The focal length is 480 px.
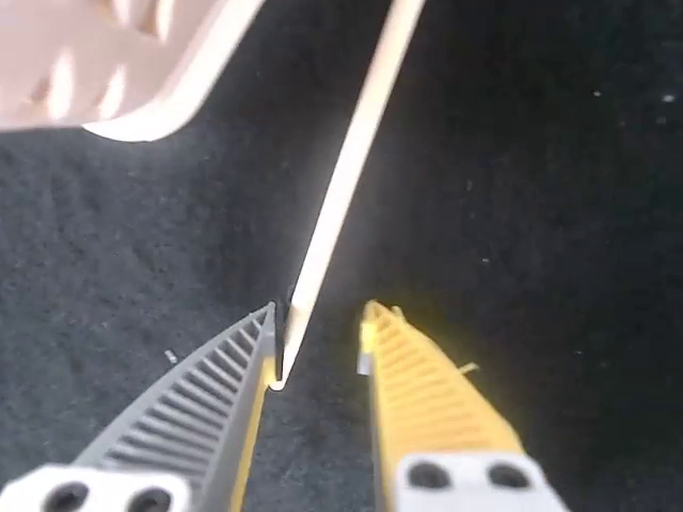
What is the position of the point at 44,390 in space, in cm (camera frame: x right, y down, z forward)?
(-8.1, 4.0, 13.8)

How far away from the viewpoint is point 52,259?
0.129 metres

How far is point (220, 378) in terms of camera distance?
10.0 cm

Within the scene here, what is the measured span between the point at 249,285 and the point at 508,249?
66 millimetres

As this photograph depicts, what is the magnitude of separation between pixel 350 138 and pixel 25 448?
130 mm

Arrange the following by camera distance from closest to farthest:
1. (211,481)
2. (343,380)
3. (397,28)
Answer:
(211,481)
(397,28)
(343,380)

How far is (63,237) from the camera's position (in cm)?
12.7

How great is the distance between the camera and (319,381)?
0.433 feet

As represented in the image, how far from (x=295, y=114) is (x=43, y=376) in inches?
4.00

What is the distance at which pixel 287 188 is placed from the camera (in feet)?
0.394

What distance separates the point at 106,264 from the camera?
0.128 m

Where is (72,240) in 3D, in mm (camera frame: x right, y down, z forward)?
(-67, -2, 127)

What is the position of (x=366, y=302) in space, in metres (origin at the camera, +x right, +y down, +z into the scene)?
(0.010, 0.014, 0.126)

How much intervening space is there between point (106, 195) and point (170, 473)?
2.95 inches

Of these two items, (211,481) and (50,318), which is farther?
(50,318)

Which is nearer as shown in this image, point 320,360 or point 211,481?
point 211,481

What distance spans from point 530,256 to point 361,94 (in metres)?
0.058

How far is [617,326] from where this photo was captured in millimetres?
124

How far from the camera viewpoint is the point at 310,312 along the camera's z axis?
0.128 meters

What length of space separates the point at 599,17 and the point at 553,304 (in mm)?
68

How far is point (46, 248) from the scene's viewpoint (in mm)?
129

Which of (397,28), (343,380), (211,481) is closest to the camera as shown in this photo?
(211,481)

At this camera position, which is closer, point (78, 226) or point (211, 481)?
point (211, 481)
